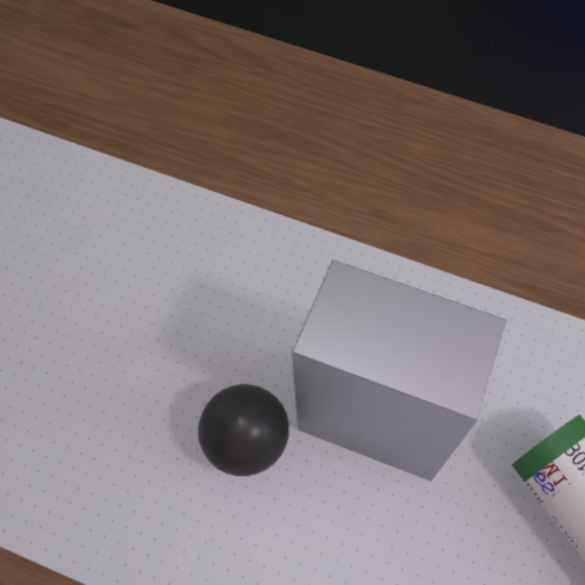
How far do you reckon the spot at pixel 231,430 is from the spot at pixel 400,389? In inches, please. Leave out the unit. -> 5.9
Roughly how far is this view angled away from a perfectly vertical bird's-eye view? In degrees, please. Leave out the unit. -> 26
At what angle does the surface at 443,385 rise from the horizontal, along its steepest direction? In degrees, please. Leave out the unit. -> 0
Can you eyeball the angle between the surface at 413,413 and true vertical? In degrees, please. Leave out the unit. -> 0
